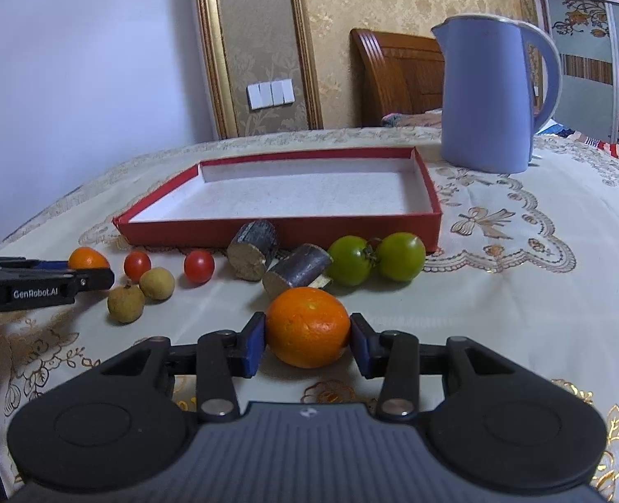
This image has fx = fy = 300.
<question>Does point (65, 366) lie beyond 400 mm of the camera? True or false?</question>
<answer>False.</answer>
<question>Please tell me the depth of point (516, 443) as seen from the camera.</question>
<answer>Point (516, 443) sits about 39 mm away.</answer>
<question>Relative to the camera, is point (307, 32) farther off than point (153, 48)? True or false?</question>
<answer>True.</answer>
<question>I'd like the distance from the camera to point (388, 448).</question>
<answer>Roughly 46 mm.</answer>
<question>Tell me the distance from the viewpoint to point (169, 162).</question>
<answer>643 mm or so.</answer>
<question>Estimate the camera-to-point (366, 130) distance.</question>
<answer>639 mm.</answer>
